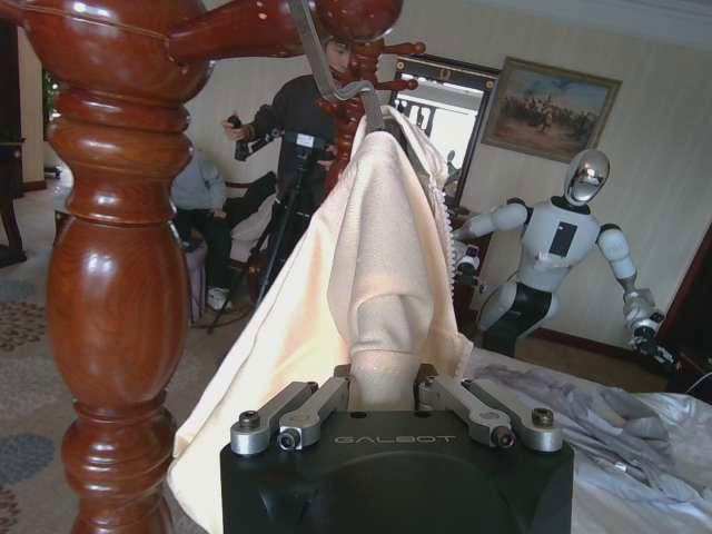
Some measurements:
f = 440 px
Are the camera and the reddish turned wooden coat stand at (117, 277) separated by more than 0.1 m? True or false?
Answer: True.
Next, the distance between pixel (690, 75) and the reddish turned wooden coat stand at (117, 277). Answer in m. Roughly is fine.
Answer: 3.8 m.
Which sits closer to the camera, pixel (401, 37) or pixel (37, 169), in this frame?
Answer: Pixel (401, 37).
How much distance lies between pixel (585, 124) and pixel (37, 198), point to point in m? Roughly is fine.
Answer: 4.8 m.
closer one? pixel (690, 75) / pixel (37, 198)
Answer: Pixel (690, 75).
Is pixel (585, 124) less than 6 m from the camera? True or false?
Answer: True.
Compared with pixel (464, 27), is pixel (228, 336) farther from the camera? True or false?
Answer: False.
